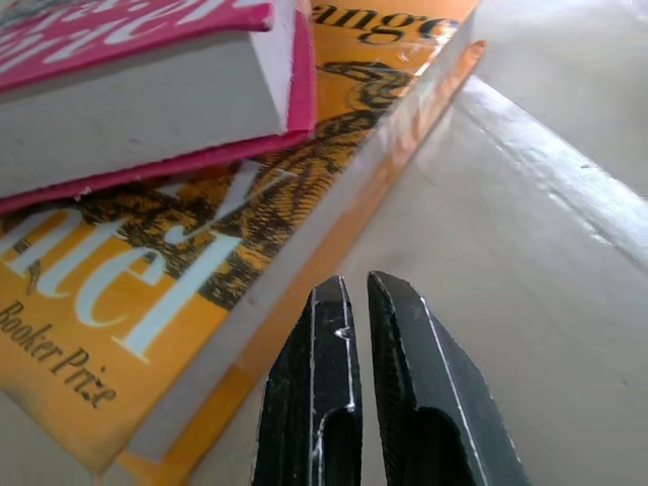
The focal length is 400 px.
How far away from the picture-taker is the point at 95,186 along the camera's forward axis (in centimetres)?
11.6

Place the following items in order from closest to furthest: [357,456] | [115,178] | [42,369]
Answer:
1. [357,456]
2. [42,369]
3. [115,178]

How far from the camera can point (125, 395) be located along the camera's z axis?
0.077 m

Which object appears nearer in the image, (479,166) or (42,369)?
(42,369)

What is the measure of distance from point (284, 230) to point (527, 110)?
0.115 m

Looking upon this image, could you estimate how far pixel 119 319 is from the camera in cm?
9.7

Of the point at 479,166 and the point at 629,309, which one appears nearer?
the point at 629,309

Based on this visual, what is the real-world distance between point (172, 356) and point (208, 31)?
7.3cm

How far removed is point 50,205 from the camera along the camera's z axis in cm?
13.0

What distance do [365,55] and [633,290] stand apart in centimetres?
11.3

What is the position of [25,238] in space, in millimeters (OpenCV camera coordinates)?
(-93, -2, 123)

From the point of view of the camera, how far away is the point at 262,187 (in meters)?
0.116

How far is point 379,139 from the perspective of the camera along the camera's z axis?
0.405 ft

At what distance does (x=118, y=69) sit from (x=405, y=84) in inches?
3.33

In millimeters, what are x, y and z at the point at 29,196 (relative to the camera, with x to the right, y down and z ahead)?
(-89, -14, 120)

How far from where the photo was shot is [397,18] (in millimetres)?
155

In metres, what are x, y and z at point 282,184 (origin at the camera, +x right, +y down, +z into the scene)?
(-0.010, -0.017, 0.115)

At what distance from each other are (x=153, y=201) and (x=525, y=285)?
11.4 cm

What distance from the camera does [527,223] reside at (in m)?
0.125

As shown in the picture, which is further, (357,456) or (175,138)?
(175,138)

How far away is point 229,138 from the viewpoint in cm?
10.6

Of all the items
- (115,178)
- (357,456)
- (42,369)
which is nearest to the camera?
(357,456)

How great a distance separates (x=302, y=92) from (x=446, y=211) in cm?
6.2
